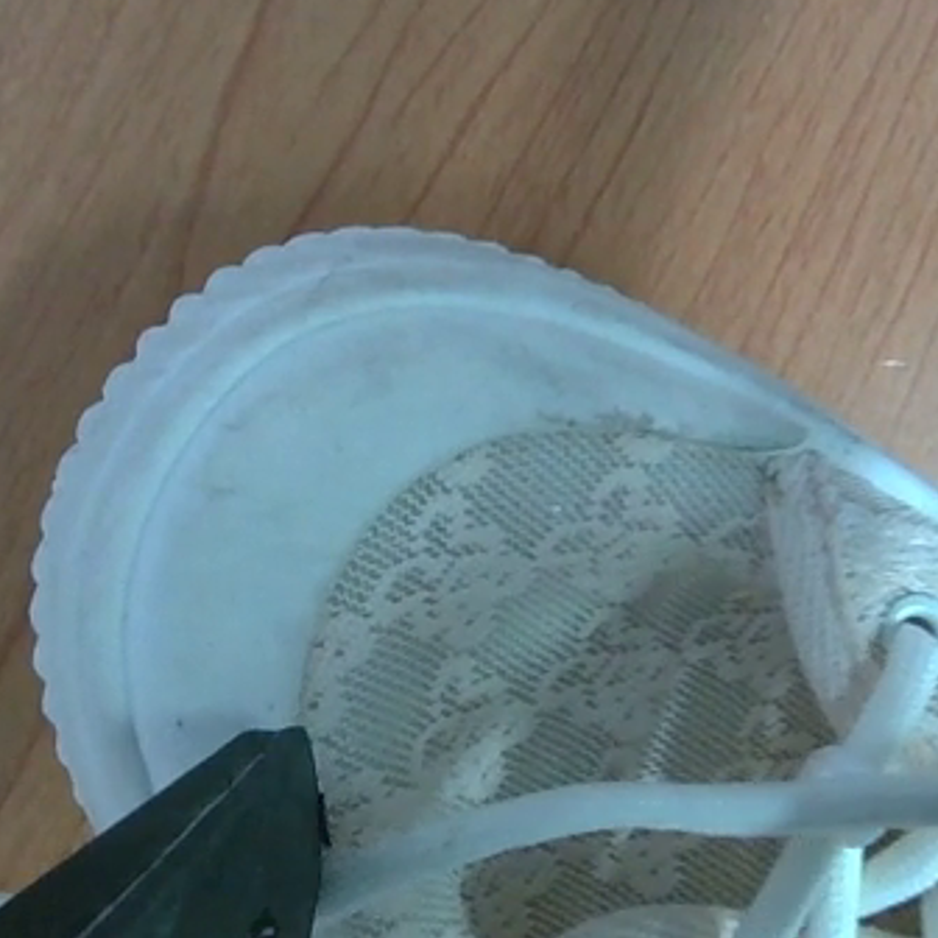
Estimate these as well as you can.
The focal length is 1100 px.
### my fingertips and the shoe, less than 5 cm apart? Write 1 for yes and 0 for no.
1

